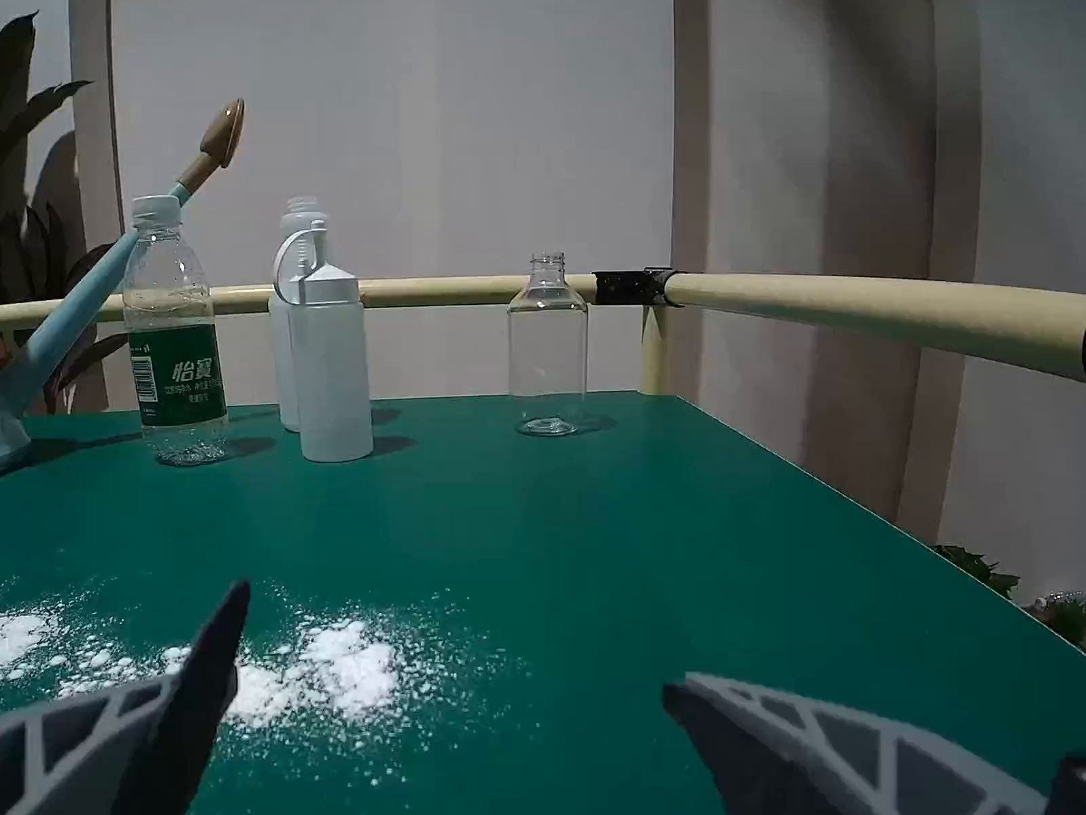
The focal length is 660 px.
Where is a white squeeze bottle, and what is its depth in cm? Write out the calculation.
Position in the image: (331, 369)
Edges: (291, 343), (365, 337)
Apparent span = √((365 − 291)² + (343 − 337)²) = 74 px
Physical span ≈ 5.0 cm
Distance = focal length × physical span ÷ apparent span = 660 × 5.0 ÷ 74 = 44.6 cm
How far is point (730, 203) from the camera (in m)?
1.586
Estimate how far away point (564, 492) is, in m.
0.388
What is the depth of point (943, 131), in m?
1.484
